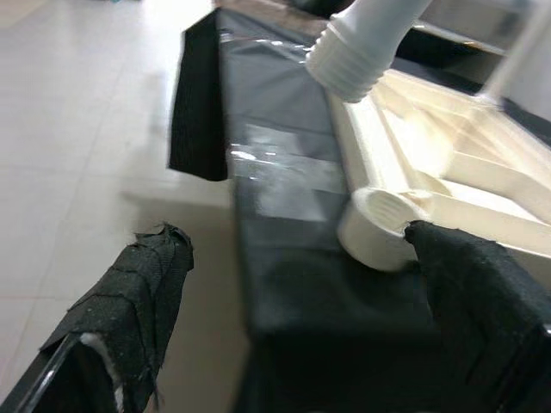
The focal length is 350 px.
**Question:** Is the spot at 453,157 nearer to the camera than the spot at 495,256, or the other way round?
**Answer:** The spot at 495,256

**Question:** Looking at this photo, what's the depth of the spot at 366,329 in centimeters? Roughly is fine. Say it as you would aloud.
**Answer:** Twenty centimetres

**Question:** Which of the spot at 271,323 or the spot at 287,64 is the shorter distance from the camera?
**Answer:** The spot at 271,323

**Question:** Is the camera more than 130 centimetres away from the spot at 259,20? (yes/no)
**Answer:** No

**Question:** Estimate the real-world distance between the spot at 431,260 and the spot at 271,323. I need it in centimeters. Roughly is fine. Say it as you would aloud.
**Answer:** Twelve centimetres

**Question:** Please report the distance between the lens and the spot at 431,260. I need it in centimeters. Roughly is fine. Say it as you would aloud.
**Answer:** Nine centimetres

